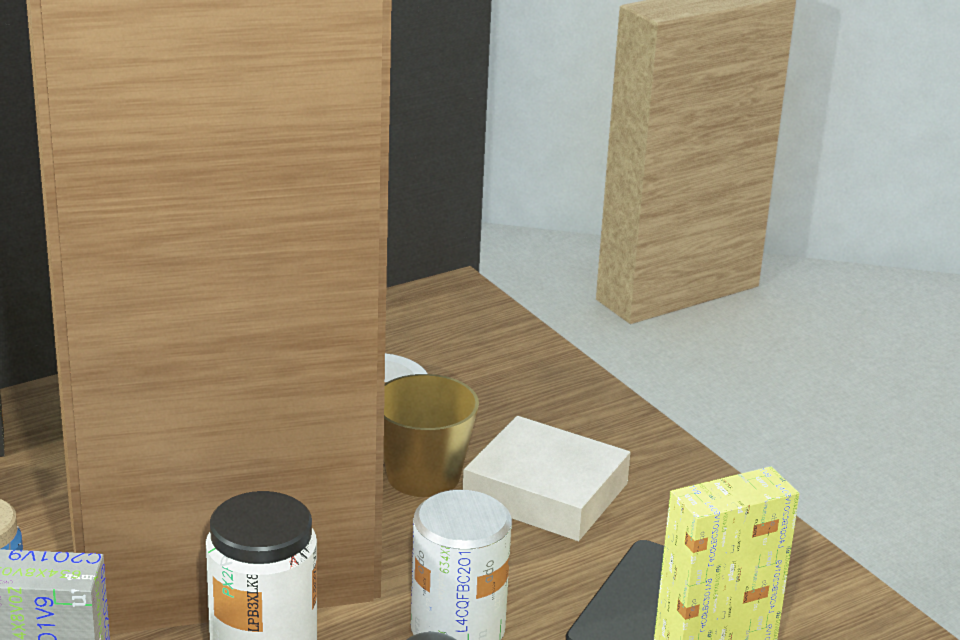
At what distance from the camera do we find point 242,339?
131.5 centimetres

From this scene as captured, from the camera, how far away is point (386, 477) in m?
1.615

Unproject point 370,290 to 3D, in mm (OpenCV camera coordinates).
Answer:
(-79, -21, 1322)

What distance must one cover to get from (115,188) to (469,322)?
2.223 ft

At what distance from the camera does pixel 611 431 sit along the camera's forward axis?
1695 mm

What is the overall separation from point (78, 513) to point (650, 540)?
483 millimetres

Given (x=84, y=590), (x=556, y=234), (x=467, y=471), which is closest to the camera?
(x=84, y=590)

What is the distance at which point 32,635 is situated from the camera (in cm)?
120.2

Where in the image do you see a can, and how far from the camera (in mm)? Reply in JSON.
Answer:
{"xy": [460, 566], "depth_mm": 1359}

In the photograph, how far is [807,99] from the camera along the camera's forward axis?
3.892 m

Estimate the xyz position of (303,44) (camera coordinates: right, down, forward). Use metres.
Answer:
(-0.117, -0.183, 1.218)

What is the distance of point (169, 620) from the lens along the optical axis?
142.1 centimetres

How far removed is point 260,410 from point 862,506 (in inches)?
81.82

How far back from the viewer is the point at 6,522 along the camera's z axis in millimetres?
1286

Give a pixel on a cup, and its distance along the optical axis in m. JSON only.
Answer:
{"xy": [427, 449], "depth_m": 1.555}

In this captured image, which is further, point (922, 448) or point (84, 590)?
point (922, 448)

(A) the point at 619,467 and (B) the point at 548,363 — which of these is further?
(B) the point at 548,363

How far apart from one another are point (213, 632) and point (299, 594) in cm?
7.6

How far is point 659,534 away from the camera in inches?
61.30
